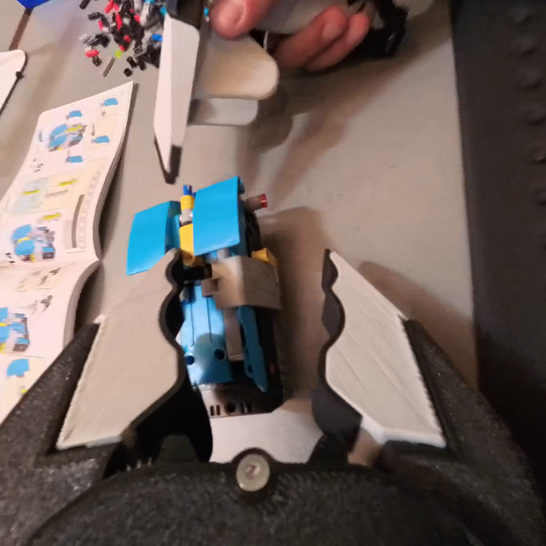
- point-to-point distance the grey table at x=363, y=173–the open booklet at x=56, y=192 (inches): 10.2
- depth of the surface at x=41, y=77 (inches): 13.7
- the surface at x=46, y=298-the surface at x=428, y=379 closer to camera: surface at x=428, y=379
- camera-nearest of the grey table at x=363, y=173 and the open booklet at x=56, y=192: grey table
